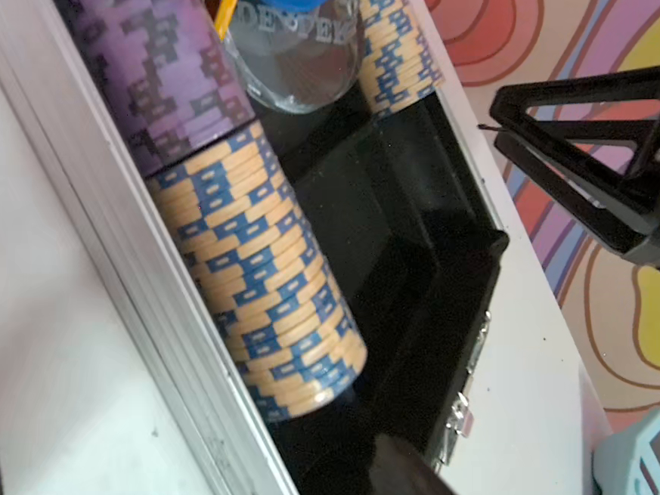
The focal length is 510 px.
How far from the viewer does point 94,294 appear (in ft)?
0.419

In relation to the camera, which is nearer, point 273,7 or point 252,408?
point 252,408

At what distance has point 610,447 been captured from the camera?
438mm

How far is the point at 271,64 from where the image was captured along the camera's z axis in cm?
16.9

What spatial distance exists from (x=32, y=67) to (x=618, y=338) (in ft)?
1.765

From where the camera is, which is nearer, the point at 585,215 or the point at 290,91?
the point at 290,91

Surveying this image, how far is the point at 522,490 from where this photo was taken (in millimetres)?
328

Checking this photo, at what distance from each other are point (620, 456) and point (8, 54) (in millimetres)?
447

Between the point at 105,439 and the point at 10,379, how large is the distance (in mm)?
29

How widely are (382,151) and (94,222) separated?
16.1 centimetres

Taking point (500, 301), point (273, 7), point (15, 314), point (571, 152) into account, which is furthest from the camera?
point (500, 301)

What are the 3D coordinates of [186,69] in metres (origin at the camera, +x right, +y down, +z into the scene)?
(-0.034, -0.040, 0.115)

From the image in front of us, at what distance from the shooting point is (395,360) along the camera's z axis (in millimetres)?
215

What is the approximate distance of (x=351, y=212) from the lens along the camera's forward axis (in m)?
0.242

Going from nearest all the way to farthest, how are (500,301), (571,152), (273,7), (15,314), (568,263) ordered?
1. (15,314)
2. (273,7)
3. (571,152)
4. (500,301)
5. (568,263)

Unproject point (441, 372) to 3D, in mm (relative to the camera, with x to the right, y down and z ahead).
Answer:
(36, 41, 209)

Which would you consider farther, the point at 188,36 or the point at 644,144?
the point at 644,144

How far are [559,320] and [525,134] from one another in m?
0.205

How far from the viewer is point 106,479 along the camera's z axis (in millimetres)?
122

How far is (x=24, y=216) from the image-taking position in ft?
0.371

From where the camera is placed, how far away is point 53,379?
0.373 feet

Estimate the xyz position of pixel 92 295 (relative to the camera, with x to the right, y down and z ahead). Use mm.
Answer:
(-63, 13, 127)

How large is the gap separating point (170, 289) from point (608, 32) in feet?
1.376
